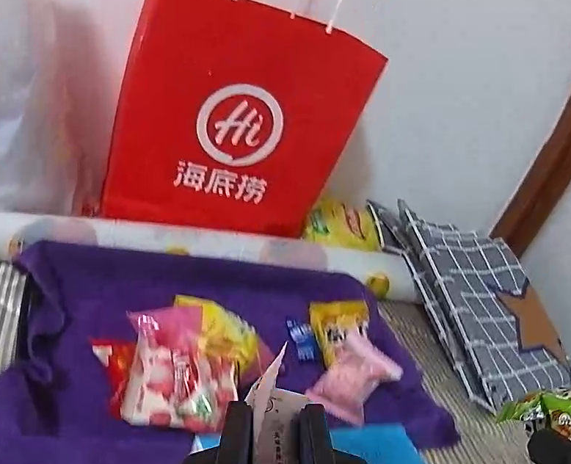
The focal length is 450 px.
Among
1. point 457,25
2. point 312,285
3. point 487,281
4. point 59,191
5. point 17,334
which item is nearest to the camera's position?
point 17,334

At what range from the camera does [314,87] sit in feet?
1.40

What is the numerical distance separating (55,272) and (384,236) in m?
0.44

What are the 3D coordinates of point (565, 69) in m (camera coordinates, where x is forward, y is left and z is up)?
(0.631, -0.473, 0.297)

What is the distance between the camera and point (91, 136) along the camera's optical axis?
1.610 ft

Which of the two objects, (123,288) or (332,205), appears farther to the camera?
(332,205)

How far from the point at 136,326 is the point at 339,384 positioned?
0.17 m

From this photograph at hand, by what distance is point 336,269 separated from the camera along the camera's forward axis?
19.78 inches

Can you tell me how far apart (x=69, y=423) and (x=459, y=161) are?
0.66 m

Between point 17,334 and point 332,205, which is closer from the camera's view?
point 17,334

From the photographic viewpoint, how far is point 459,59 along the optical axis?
0.58 meters

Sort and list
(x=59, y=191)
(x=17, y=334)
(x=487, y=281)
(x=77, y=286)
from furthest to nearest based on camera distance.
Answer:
(x=487, y=281) → (x=59, y=191) → (x=77, y=286) → (x=17, y=334)

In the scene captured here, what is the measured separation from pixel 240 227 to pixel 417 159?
32.2cm

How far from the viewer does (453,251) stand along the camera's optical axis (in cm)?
63.3

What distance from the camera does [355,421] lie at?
1.153 ft

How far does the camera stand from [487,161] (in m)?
0.71

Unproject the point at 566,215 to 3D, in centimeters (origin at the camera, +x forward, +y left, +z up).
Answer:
(69.8, -50.3, 4.8)

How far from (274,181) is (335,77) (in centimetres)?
12.8

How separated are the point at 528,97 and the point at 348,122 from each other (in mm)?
404

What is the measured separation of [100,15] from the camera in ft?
1.37

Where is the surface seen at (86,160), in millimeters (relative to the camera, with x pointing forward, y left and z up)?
(497, 234, 91)

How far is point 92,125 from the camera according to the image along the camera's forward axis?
1.593 ft

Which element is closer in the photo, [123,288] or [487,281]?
[123,288]
